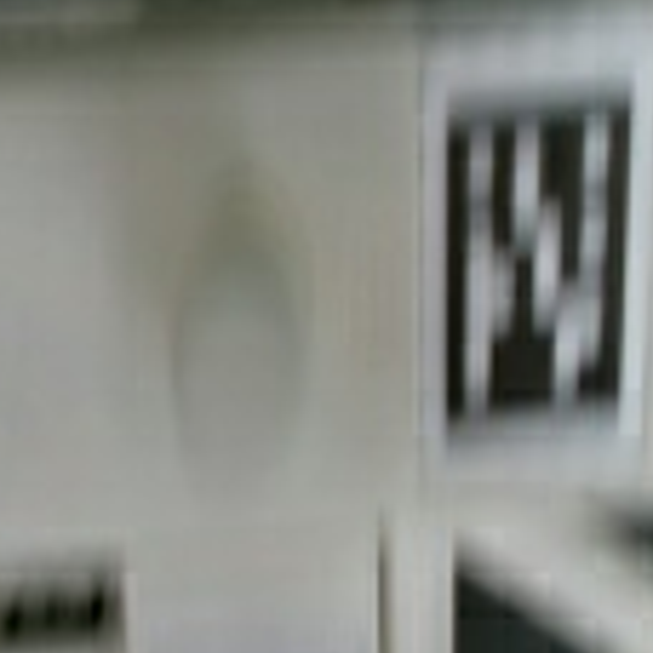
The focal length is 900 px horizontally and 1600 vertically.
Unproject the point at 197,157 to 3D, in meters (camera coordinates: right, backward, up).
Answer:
(-0.014, -0.096, 0.010)

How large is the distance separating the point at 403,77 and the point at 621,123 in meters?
0.024

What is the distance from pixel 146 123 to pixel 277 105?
0.014m

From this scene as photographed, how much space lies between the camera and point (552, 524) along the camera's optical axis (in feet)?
0.366

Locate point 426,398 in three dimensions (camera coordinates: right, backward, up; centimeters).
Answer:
(1.1, -10.2, -0.5)

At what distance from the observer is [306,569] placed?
10.9 centimetres

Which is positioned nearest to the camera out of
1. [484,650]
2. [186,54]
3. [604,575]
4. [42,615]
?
[186,54]

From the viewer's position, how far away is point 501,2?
9.6cm

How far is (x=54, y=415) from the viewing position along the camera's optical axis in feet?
0.329

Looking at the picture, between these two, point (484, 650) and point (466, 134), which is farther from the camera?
point (484, 650)

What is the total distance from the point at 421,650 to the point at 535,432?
2.2cm

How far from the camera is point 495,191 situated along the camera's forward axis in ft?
0.323

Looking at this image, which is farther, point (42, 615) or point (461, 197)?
point (42, 615)

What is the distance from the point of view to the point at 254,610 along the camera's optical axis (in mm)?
109

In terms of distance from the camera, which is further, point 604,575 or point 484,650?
point 484,650

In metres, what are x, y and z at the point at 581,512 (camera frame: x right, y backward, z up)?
(0.031, -0.112, -0.013)

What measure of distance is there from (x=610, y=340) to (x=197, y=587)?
50 mm

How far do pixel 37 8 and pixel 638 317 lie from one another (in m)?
0.105

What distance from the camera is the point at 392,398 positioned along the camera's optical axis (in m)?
0.102

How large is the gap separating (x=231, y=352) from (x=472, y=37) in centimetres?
3.2

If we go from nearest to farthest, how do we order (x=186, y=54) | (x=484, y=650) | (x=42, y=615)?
(x=186, y=54)
(x=42, y=615)
(x=484, y=650)

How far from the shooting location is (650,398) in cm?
10.4

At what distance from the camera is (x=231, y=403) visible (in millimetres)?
87
